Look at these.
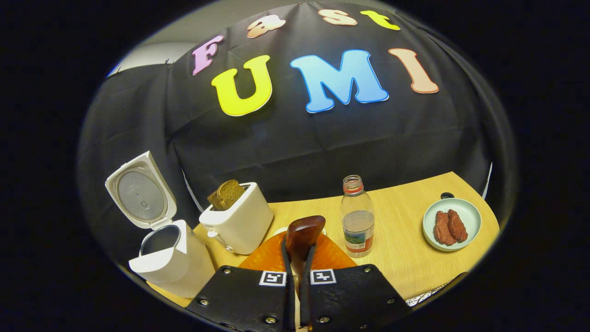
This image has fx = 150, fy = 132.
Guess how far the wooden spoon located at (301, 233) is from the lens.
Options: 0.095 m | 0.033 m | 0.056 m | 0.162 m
0.095 m
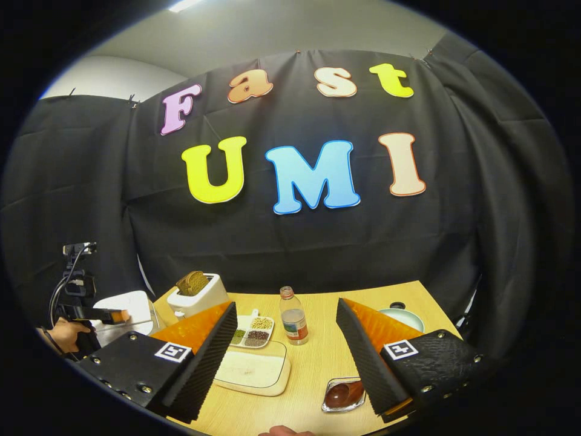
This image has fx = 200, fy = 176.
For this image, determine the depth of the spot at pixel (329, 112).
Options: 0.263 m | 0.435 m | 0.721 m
0.721 m
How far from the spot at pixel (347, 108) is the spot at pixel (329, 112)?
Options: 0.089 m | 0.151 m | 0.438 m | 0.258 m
0.089 m
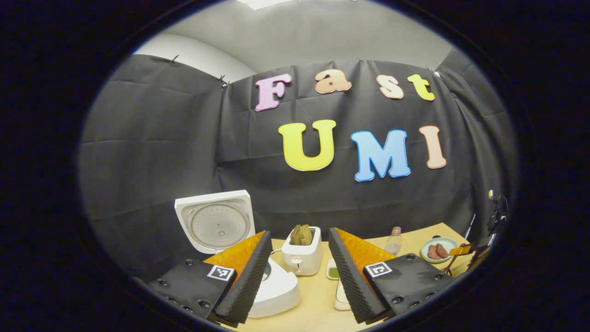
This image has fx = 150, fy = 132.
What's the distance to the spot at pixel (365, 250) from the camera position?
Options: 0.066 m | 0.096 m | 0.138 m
0.096 m
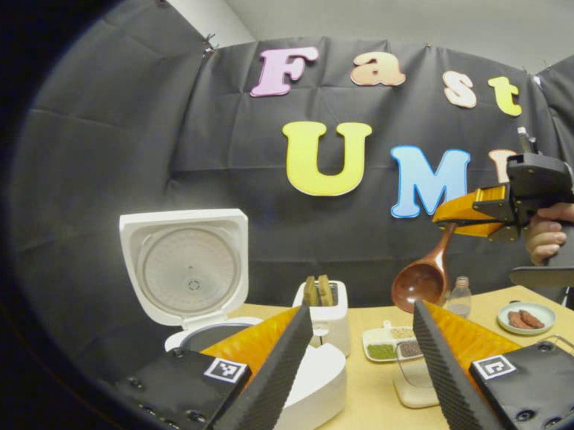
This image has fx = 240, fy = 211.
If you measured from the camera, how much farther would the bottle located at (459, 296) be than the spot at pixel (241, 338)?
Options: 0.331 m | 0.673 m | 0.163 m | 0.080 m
0.331 m
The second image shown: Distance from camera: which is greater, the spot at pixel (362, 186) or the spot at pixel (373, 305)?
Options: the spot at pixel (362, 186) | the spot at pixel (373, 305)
the spot at pixel (362, 186)
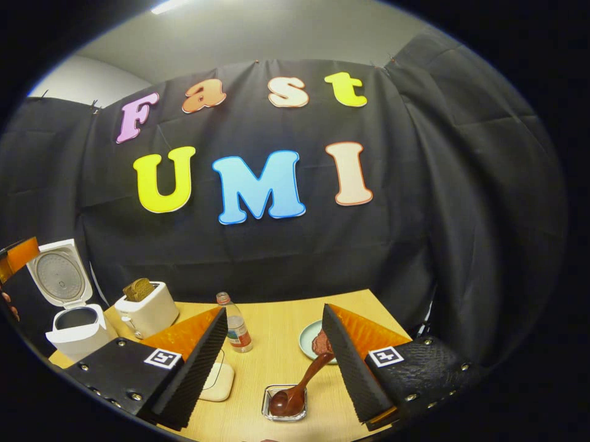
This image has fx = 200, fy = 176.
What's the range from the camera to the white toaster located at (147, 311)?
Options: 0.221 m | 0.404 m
0.404 m
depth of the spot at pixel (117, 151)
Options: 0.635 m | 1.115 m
0.635 m
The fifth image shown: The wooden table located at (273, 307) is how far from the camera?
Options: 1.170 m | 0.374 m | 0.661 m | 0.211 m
0.661 m
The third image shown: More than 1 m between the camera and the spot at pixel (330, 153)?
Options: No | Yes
No
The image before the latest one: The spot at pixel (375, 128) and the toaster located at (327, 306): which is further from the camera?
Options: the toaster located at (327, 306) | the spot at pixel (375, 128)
the spot at pixel (375, 128)
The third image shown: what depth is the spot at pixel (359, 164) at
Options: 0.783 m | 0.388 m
0.783 m
